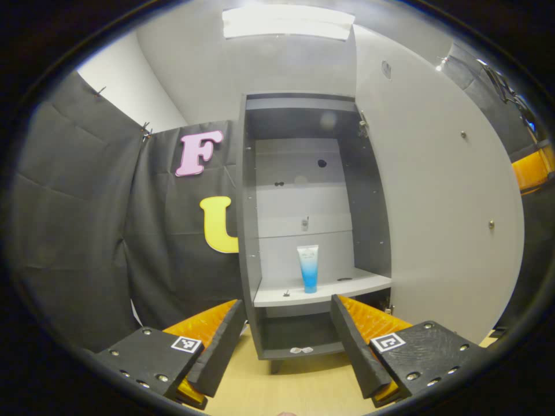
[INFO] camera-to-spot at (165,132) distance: 106cm
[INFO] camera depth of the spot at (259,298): 41cm
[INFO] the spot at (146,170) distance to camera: 95cm
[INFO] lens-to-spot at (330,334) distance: 45cm
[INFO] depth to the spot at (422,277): 26cm
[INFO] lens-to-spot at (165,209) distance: 92cm
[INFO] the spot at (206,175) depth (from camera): 100cm
